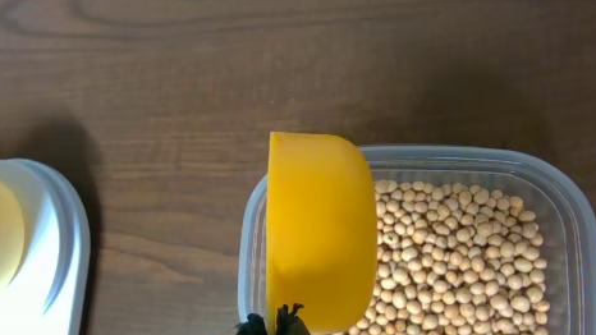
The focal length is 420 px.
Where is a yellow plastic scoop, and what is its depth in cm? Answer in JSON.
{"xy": [321, 215], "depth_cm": 11.1}
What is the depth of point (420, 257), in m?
0.207
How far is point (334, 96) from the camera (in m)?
0.290
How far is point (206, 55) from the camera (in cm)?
32.8
